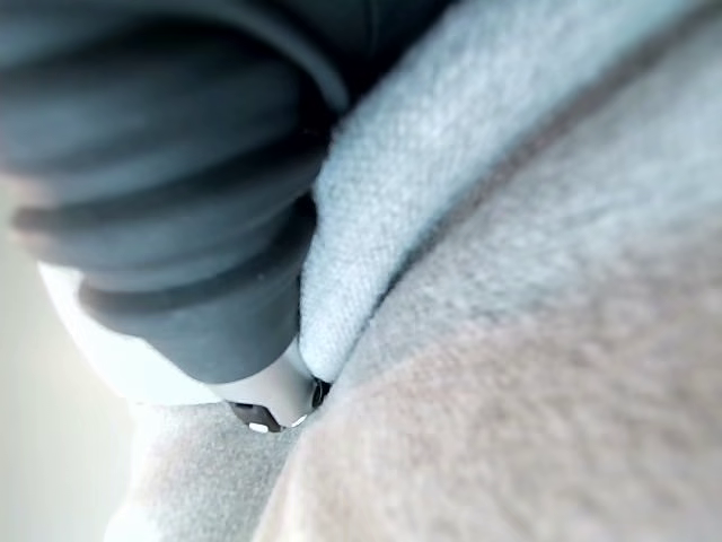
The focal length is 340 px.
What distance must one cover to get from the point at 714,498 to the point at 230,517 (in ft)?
0.310

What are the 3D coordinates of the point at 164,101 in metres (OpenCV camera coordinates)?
(-0.018, -0.018, 0.033)

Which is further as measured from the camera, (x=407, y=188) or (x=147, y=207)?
(x=407, y=188)

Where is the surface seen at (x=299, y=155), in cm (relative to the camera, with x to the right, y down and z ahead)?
(-0.7, -1.7, 4.5)

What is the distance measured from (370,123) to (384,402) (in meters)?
0.047

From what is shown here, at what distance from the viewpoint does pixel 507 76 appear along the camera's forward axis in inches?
1.43

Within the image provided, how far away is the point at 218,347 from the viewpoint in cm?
6.2

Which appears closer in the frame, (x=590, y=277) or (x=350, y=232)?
(x=590, y=277)

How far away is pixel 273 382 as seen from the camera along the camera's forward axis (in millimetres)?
78

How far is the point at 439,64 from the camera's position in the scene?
37mm

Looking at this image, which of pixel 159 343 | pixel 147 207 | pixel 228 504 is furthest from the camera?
pixel 228 504

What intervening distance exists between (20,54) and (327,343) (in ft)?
0.185

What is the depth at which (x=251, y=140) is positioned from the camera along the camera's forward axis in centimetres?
4.1

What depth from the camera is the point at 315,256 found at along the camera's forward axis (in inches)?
2.40

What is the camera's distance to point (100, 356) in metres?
0.090

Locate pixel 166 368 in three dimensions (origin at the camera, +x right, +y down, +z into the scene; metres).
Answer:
(-0.054, 0.024, 0.100)

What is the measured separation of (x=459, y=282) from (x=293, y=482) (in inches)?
1.84

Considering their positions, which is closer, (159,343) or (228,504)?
(159,343)

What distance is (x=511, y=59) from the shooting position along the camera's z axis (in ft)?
0.131

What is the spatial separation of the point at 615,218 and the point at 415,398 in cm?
3.5

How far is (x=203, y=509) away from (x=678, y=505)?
0.318 ft

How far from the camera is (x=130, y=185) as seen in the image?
0.125 ft

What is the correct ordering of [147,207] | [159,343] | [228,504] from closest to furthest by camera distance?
1. [147,207]
2. [159,343]
3. [228,504]
